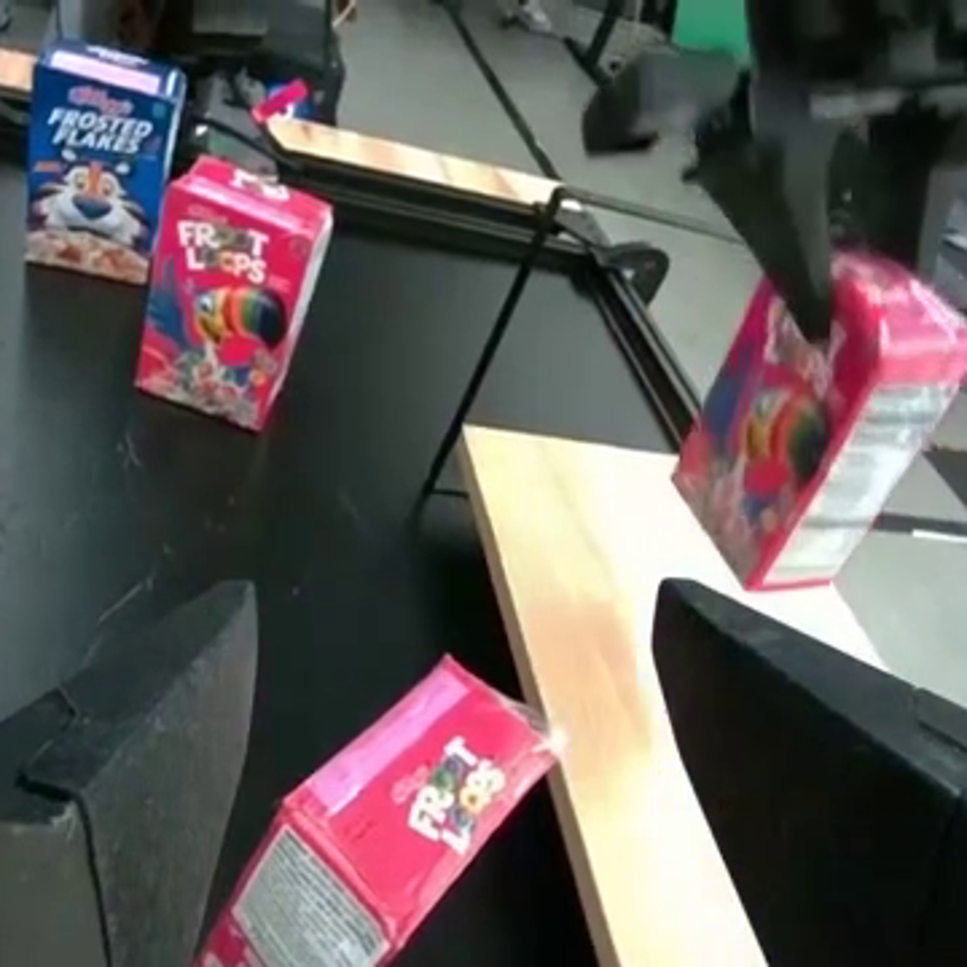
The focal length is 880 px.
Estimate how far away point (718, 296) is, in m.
2.987
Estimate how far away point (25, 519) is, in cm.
39.0
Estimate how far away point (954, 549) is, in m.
2.285
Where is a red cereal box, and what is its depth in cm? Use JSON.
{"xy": [385, 823], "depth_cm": 20.7}
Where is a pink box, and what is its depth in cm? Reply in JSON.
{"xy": [809, 433], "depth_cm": 33.1}
